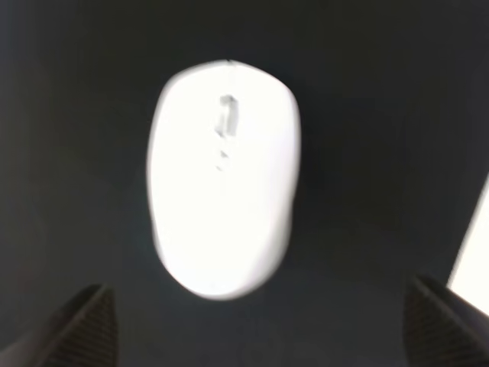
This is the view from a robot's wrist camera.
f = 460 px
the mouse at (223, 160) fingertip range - 0.095 metres
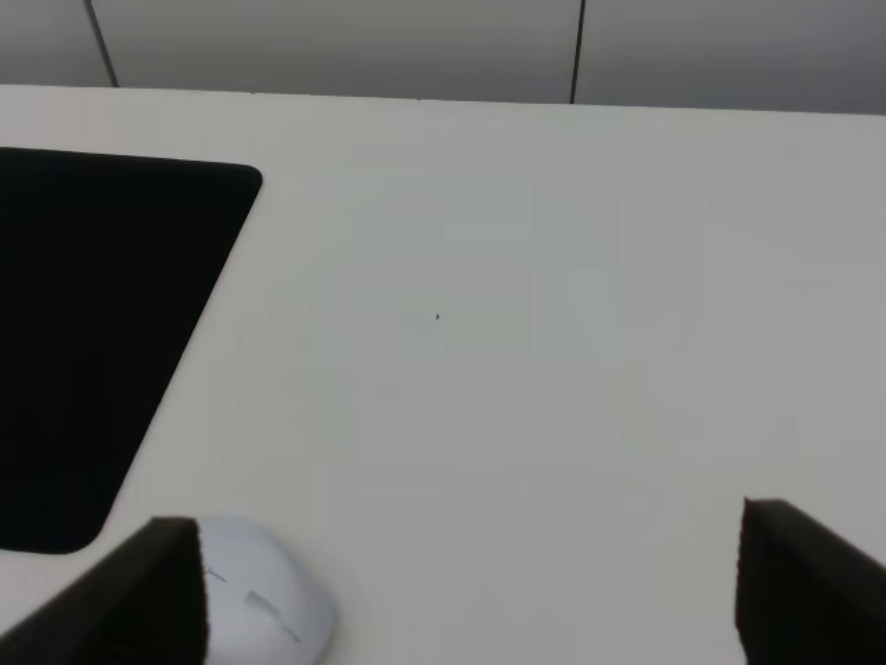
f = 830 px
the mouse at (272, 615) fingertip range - 0.263 metres
